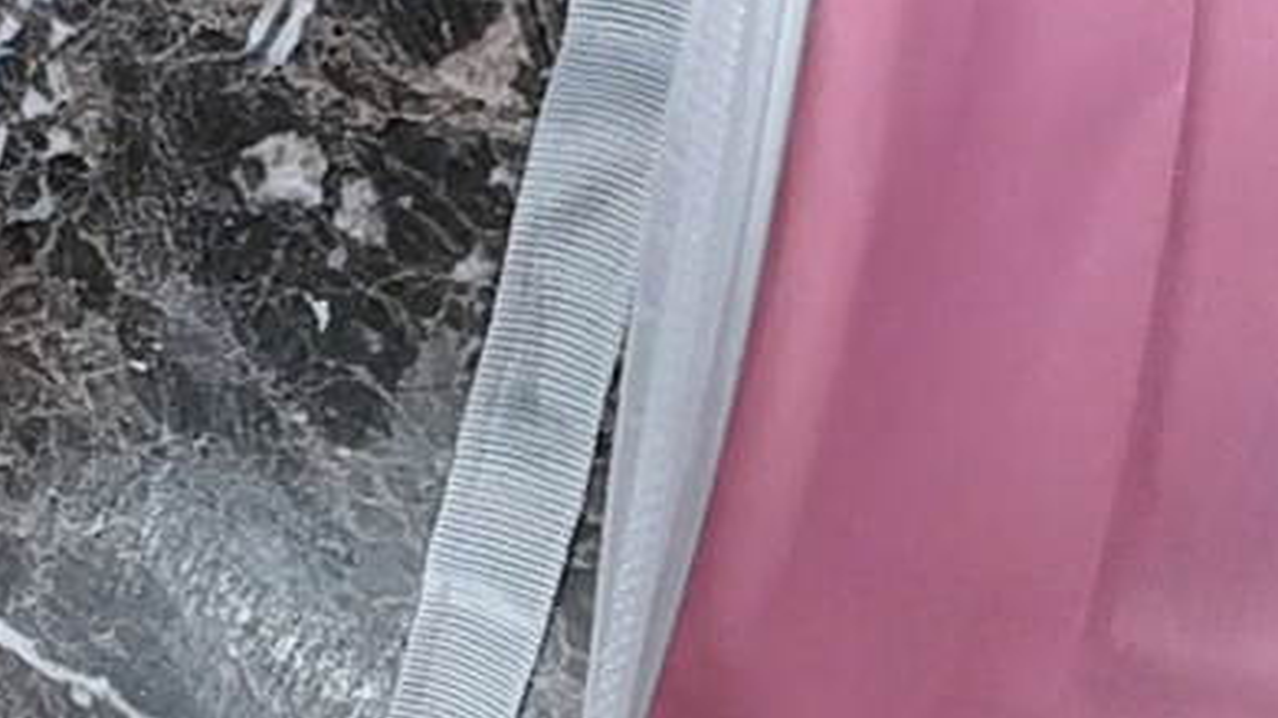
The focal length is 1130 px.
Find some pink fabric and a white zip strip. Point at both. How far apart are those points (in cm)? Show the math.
Pink fabric: at (1171, 644), depth ≈ 13.2 cm
White zip strip: at (565, 293), depth ≈ 15.5 cm
Difference in the image plane ≈ 9.4 cm
Depth difference = 15.5 − 13.2 = 2.3 cm
Distance = √(difference in the image plane² + depth difference²) = √(9.4² + 2.3²) = 9.7 cm
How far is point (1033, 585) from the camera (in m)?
0.138
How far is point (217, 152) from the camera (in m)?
0.172
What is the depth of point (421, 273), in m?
0.161
